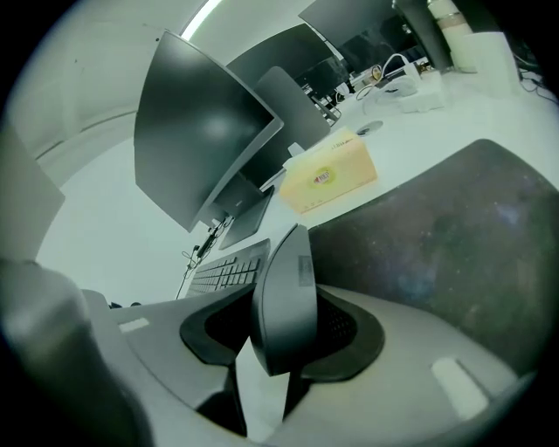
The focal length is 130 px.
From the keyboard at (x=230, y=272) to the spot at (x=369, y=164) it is 25.9 cm.
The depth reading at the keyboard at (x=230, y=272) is 21.4 cm.
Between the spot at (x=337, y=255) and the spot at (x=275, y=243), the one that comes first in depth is the spot at (x=337, y=255).
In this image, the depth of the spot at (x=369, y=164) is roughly 12.3 cm.
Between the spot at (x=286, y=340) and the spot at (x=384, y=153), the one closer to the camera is the spot at (x=286, y=340).
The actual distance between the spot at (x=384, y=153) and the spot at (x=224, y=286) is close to 32.3 cm.
